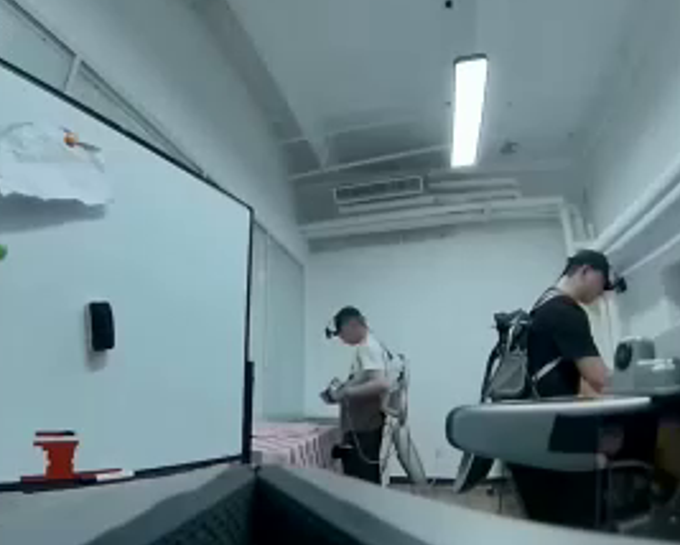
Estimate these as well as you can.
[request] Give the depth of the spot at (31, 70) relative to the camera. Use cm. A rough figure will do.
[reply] 107 cm
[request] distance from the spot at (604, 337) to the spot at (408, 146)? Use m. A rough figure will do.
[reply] 2.77 m
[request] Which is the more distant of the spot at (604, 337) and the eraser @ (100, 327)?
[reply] The spot at (604, 337)
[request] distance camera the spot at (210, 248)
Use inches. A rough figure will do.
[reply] 46 in
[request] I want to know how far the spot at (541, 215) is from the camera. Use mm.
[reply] 4215 mm
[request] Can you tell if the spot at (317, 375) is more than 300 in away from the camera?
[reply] No
